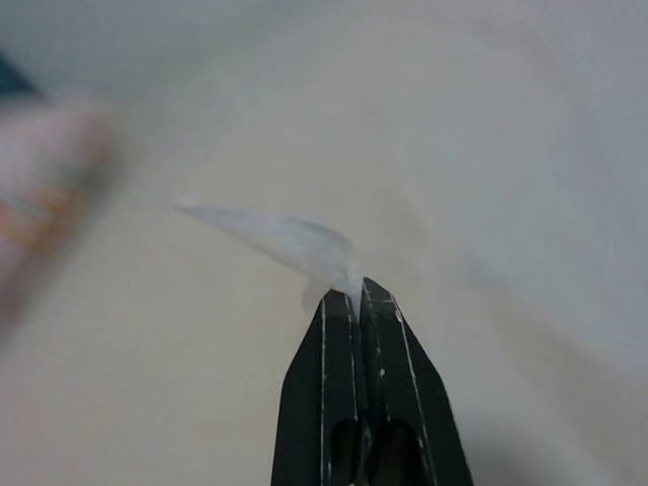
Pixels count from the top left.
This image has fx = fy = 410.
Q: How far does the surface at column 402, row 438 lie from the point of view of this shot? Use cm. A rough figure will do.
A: Roughly 6 centimetres.
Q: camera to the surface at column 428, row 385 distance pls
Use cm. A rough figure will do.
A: Roughly 7 centimetres.
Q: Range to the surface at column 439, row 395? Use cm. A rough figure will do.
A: Roughly 7 centimetres.
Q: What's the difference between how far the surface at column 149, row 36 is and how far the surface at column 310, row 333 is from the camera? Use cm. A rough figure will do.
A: Roughly 81 centimetres.
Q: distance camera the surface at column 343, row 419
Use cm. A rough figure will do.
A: Roughly 6 centimetres.
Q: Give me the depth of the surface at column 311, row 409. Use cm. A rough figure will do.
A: Roughly 7 centimetres.
